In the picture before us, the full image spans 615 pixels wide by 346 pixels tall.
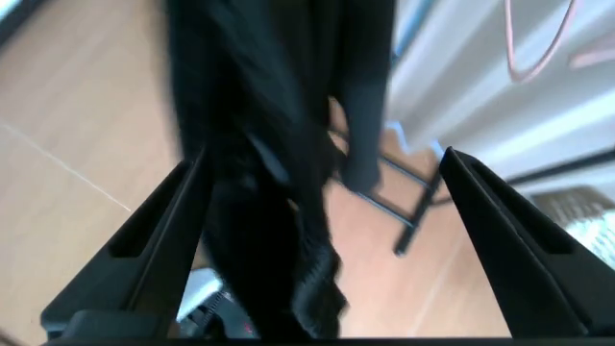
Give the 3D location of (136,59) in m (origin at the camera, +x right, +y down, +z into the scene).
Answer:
(-0.704, -0.477, 1.292)

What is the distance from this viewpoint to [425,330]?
1112 millimetres

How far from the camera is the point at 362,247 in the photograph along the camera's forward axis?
115.9cm

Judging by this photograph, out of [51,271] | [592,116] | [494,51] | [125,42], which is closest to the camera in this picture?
[494,51]

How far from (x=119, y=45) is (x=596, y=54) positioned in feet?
5.034

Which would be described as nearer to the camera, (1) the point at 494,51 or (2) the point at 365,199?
(1) the point at 494,51

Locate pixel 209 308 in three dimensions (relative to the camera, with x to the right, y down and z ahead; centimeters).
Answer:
(-26.8, 37.1, 86.8)

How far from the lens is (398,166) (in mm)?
1217

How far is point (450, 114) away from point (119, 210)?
1.221 m

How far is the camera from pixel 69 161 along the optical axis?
1.203 metres

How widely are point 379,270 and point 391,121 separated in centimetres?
57.9

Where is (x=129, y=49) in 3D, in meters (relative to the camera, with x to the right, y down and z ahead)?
(-0.741, -0.521, 1.301)

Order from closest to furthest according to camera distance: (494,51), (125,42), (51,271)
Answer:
(494,51) < (51,271) < (125,42)

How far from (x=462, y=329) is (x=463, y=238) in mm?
318

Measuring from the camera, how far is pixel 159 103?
49.40 inches

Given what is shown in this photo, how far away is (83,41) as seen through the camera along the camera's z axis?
1303 mm

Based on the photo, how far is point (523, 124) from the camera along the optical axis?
0.791 metres

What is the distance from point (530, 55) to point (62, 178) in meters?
1.530

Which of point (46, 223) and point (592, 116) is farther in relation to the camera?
point (46, 223)

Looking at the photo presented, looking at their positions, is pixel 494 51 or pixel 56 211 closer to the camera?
pixel 494 51

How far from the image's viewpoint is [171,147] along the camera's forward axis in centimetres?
122.2

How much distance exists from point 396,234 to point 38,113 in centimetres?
147.9

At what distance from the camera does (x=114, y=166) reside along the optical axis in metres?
1.201
